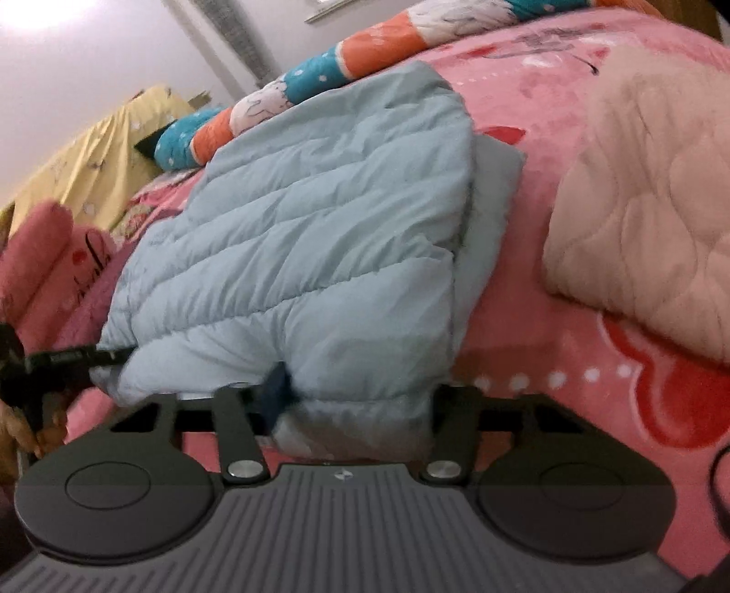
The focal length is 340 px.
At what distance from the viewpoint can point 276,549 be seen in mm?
43

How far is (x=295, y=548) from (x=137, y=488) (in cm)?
3.3

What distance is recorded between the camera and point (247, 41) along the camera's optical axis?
1586 mm

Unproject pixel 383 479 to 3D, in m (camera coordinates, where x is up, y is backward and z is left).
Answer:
(-0.034, -0.062, -0.003)

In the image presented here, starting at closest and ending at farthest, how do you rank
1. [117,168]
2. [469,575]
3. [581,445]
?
[469,575] < [581,445] < [117,168]

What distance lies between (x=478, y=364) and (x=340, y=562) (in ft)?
0.426

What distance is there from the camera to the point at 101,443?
0.057m

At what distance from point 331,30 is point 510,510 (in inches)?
92.53

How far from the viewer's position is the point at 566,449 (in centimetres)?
6.1

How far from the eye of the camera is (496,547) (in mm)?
43

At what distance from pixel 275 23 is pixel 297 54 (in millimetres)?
277

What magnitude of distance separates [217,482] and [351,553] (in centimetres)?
3.1

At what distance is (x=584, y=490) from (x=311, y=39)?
238.6cm

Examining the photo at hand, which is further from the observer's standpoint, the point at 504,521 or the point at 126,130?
the point at 126,130

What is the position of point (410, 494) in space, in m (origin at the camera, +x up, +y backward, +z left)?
(-0.034, -0.057, -0.008)

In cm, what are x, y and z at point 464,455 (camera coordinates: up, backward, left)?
(-3.1, -6.7, -2.1)

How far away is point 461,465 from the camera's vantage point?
0.064 m

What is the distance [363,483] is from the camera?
0.060m

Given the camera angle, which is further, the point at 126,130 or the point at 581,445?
the point at 126,130

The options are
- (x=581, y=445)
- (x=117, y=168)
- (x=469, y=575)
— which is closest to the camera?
(x=469, y=575)

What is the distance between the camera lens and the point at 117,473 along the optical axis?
0.165ft

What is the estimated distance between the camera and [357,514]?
0.171 ft

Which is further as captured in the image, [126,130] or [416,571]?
[126,130]
